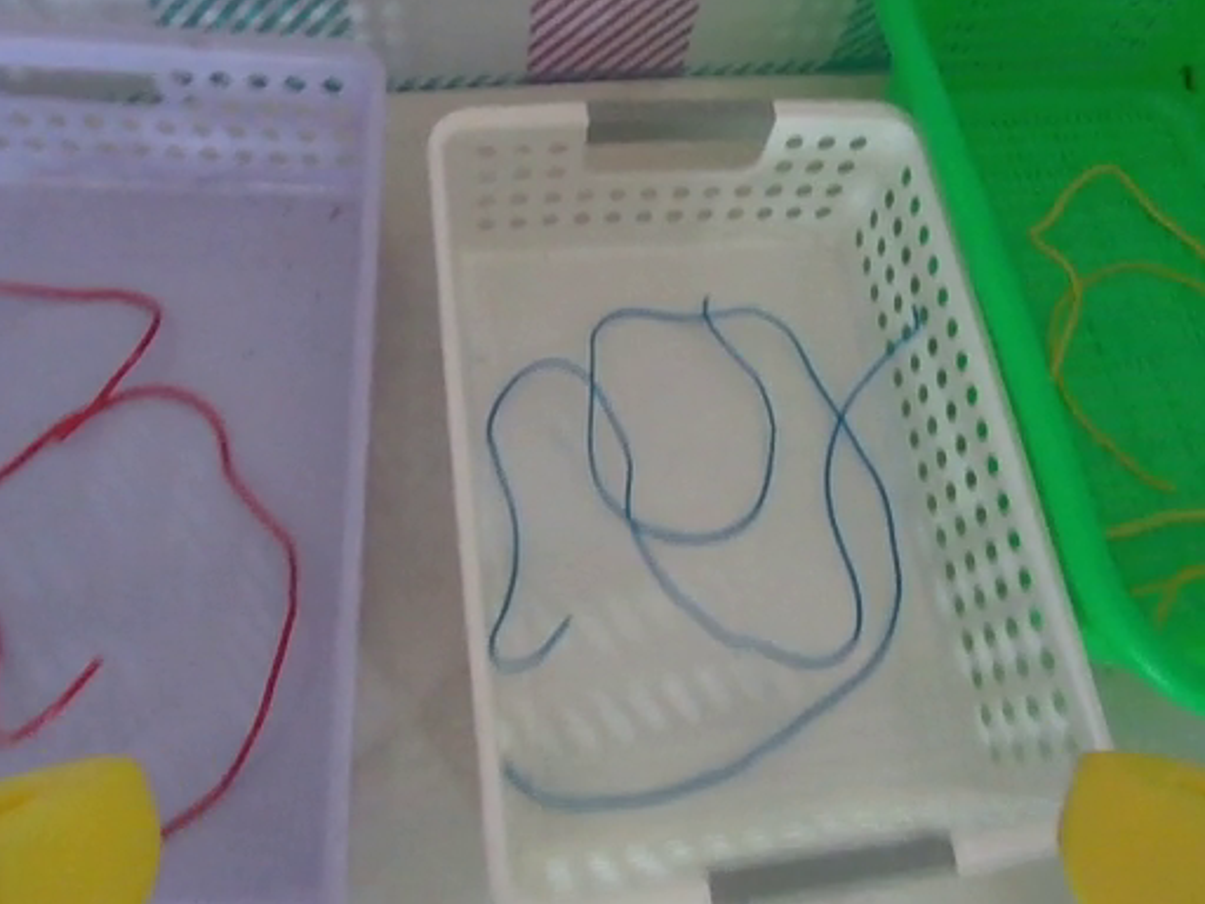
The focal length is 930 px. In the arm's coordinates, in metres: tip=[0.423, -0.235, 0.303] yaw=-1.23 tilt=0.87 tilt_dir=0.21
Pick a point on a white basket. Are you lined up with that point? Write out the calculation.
White basket: at (577, 210)
Where the gripper would land if lowered vertically: (500, 837)
Error right in the image ≈ 0.027 m
Error up in the image ≈ 0.263 m
Image right, in the arm's axes = (cos(yaw), sin(yaw)) = (cos(-1.23), sin(-1.23)) = (0.334, -0.942)
Image up, in the arm's axes = (-sin(yaw), cos(yaw)) = (0.942, 0.334)
Move = error right × image right + error up × image up = 0.027 × (0.334, -0.942) + 0.263 × (0.942, 0.334) = (0.257, 0.062) m
New position = tip + move = (0.423, -0.235) + (0.257, 0.062) = (0.680, -0.173) m
Length of the move = √(0.257² + 0.062²) = 0.264 m
Lined up (within 0.02 m)? 0.264 ≥ 0.02, so no
